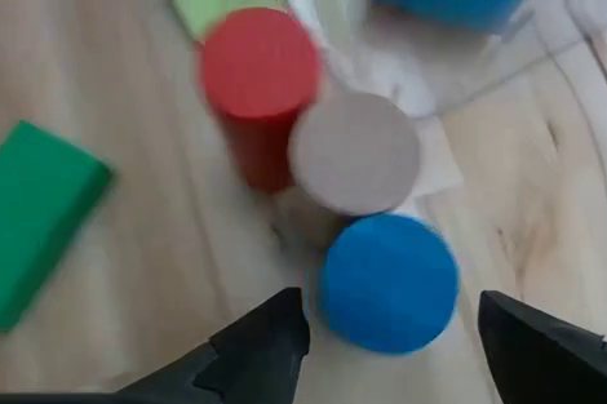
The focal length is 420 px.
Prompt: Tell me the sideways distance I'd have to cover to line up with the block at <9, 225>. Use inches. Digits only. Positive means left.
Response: +4.6

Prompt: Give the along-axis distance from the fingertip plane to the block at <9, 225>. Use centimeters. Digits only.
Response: 2.4

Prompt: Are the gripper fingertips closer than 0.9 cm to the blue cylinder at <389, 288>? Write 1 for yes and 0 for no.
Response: 0

